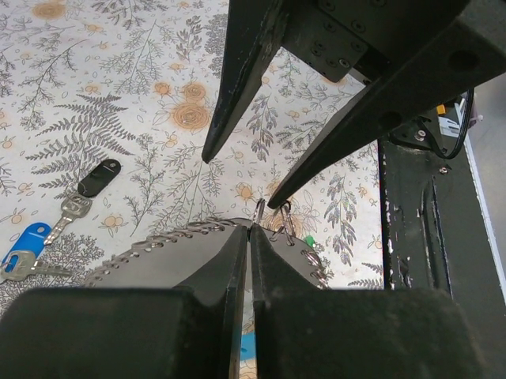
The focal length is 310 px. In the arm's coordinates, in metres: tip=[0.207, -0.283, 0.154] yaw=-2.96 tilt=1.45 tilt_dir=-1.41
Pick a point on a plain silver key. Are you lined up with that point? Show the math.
Plain silver key: at (76, 205)
Going straight down, the gripper lands at: (225, 301)
Gap right in the picture ≈ -0.144 m
Gap up in the picture ≈ 0.079 m
Picture right, in the arm's axes = (cos(yaw), sin(yaw)) = (cos(-2.96), sin(-2.96)) = (-0.984, -0.181)
Picture up, in the arm's axes = (-sin(yaw), cos(yaw)) = (0.181, -0.984)
Move = gap right × picture right + gap up × picture up = -0.144 × (-0.984, -0.181) + 0.079 × (0.181, -0.984) = (0.156, -0.052) m
Goal = tip + move = (0.207, -0.283) + (0.156, -0.052) = (0.363, -0.335) m
Length of the move = √(0.156² + (-0.052)²) = 0.164 m
Lined up (within 0.02 m)? 0.164 ≥ 0.02, so no
